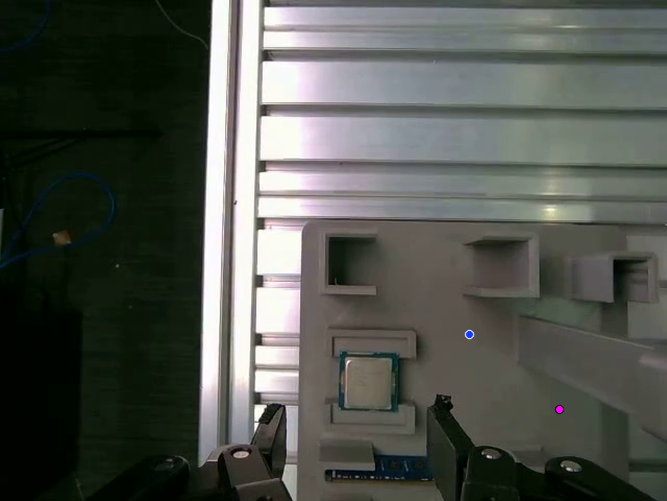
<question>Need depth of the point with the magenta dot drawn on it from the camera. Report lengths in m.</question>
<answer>It's 0.271 metres away.</answer>
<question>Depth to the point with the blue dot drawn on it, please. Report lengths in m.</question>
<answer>The camera is 0.274 metres from the point with the blue dot drawn on it.</answer>
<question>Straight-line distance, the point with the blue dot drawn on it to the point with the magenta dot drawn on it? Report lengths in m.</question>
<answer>Looks like 0.077 metres.</answer>
